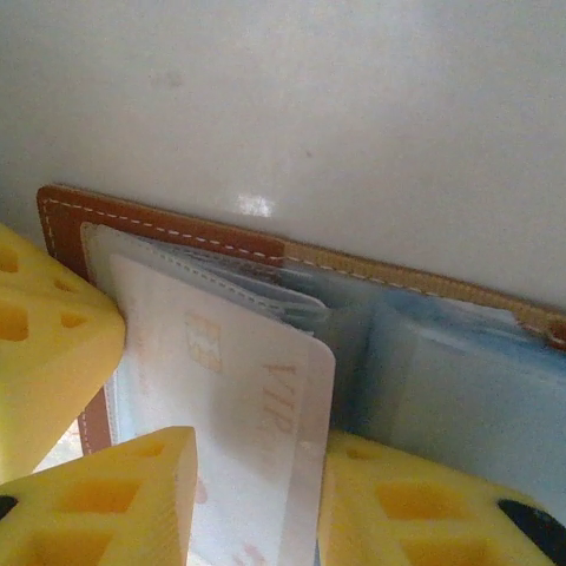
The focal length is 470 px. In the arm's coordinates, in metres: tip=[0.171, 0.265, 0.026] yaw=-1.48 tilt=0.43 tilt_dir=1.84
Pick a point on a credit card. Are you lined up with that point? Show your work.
Credit card: pixel (232, 366)
Spot straight below the gripper: (254, 448)
Gap right in the image ≈ -0.004 m
Gap up in the image ≈ 0.021 m
Image right, in the arm's axes = (cos(yaw), sin(yaw)) = (cos(-1.48), sin(-1.48)) = (0.091, -0.996)
Image up, in the arm's axes = (-sin(yaw), cos(yaw)) = (0.996, 0.091)
Move = gap right × image right + gap up × image up = -0.004 × (0.091, -0.996) + 0.021 × (0.996, 0.091) = (0.021, 0.006) m
Goal = tip + move = (0.171, 0.265) + (0.021, 0.006) = (0.192, 0.271) m
Distance to move = √(0.021² + 0.006²) = 0.022 m
Lined up (within 0.02 m)? 0.022 ≥ 0.02, so no
